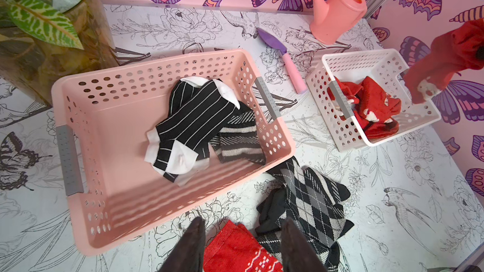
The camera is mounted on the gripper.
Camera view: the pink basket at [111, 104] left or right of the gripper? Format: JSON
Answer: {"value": "left"}
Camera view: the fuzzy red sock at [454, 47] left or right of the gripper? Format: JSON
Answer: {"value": "right"}
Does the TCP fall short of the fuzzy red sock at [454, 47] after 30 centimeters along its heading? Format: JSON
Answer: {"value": false}
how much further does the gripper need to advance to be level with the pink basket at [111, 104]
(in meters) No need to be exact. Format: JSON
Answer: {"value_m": 0.24}
